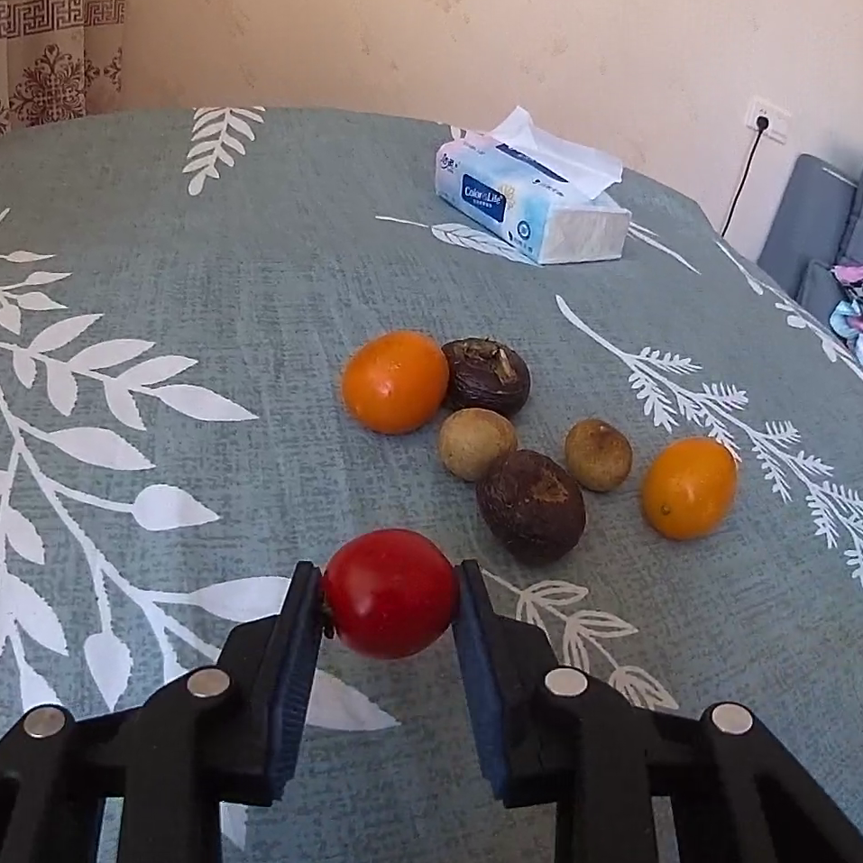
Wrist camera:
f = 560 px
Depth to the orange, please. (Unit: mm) 196 mm
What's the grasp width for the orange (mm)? 40 mm
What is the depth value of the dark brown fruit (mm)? 215 mm
